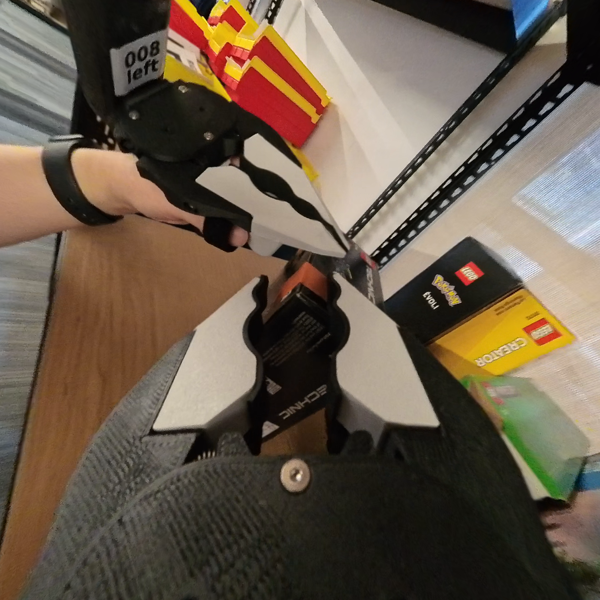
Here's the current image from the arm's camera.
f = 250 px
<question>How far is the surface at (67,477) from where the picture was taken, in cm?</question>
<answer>16.9 cm.</answer>
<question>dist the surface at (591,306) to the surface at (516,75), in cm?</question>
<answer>46.9 cm.</answer>
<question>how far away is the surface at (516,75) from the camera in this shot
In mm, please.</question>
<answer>501 mm.</answer>
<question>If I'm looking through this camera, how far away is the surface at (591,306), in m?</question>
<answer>0.405 m.</answer>
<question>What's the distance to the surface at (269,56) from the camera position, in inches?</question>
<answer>28.4 in.</answer>
